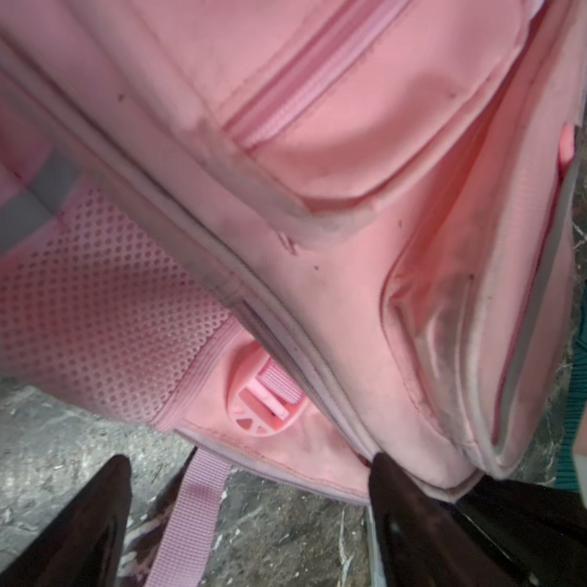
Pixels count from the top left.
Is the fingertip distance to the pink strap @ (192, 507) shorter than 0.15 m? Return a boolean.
true
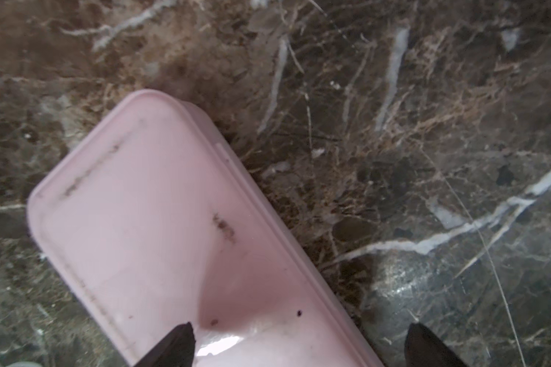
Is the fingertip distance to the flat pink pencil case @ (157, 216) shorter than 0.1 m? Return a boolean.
true
